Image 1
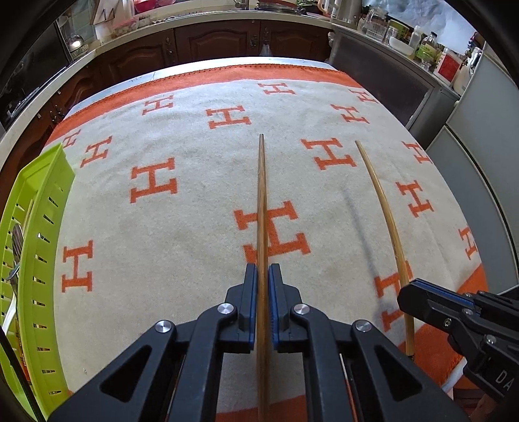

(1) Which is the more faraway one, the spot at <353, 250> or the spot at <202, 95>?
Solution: spot at <202, 95>
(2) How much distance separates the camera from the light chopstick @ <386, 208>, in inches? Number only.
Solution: 5
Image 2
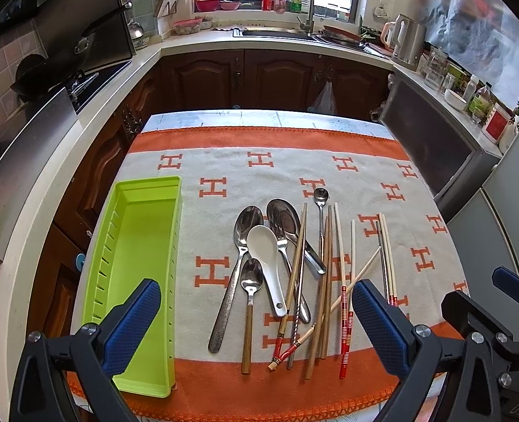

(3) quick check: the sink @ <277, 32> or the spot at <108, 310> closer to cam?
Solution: spot at <108, 310>
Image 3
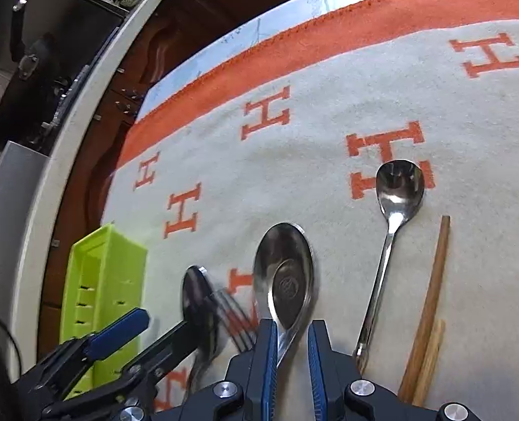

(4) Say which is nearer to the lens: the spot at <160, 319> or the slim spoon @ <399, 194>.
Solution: slim spoon @ <399, 194>
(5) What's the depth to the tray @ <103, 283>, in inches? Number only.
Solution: 9
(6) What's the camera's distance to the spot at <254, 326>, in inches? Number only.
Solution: 7
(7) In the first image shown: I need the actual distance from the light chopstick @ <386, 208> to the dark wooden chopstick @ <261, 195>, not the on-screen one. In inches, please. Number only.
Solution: 4
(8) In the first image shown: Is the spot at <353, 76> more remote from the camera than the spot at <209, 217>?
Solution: yes
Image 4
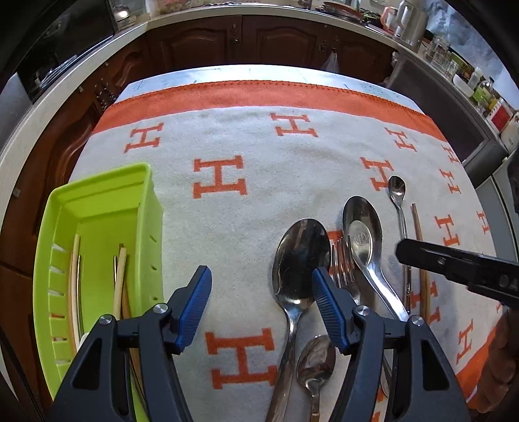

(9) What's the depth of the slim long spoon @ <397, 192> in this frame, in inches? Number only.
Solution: 7
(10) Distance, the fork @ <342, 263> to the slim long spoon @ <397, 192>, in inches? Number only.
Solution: 4
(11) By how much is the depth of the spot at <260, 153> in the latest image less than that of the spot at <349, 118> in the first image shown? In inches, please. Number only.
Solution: 2
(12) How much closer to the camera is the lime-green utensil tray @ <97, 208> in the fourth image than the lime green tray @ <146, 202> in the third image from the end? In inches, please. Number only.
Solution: 8
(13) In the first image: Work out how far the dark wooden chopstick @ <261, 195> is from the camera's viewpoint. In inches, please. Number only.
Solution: 6
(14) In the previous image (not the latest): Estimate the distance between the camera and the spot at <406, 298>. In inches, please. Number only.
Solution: 5
